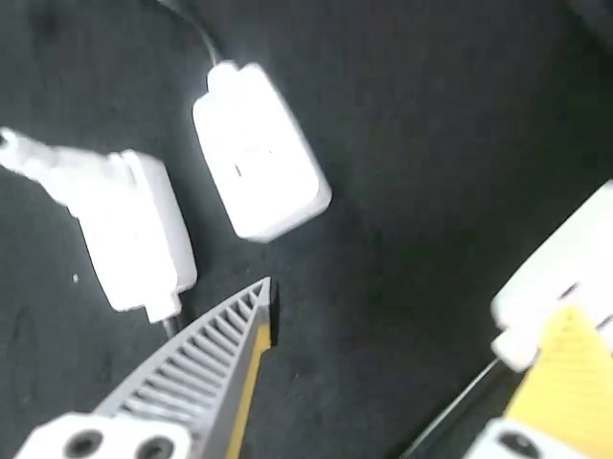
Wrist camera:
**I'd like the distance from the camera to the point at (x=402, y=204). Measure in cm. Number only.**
14.9

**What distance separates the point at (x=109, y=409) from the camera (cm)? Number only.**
7.9

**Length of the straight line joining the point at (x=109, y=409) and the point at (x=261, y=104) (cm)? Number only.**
9.7

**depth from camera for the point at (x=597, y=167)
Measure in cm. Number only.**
13.6

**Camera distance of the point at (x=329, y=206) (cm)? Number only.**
15.5

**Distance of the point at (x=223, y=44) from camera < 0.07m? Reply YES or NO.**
NO

